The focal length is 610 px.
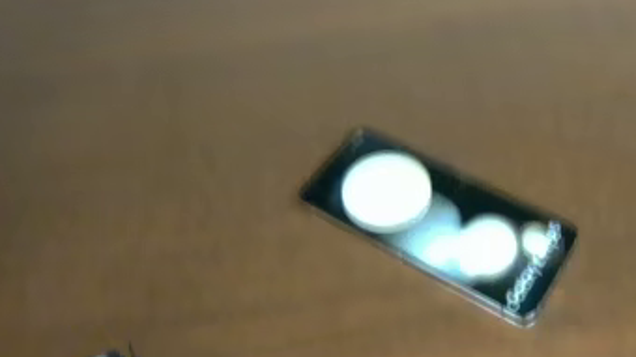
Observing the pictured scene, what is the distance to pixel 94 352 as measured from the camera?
362mm

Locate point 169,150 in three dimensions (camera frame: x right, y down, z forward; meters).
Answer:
(-0.100, -0.019, 0.449)

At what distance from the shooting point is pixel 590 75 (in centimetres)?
41.8

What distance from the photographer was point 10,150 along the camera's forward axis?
1.576 ft

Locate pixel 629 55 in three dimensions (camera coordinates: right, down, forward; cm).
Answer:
(23.3, -9.3, 42.4)

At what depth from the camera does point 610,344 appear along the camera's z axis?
29.8cm

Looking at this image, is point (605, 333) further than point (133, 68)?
No

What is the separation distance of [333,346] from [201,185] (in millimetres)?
151

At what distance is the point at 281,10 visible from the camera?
1.734 ft

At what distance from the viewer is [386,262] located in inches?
14.09

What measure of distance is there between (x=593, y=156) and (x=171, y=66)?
329 millimetres

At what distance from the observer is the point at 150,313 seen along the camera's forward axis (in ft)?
1.22

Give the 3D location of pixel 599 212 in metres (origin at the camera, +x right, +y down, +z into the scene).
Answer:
(0.171, 0.021, 0.347)

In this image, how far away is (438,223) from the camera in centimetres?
35.8

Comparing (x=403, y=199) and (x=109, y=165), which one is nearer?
(x=403, y=199)

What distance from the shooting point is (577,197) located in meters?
0.36

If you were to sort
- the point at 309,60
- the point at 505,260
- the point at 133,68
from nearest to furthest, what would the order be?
the point at 505,260, the point at 309,60, the point at 133,68

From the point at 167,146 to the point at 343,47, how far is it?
15.2 centimetres

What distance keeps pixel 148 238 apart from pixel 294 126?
4.79 inches

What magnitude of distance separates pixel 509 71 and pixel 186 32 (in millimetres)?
269

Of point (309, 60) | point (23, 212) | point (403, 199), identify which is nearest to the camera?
point (403, 199)

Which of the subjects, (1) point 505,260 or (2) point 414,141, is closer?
(1) point 505,260

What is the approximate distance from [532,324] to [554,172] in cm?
10.7
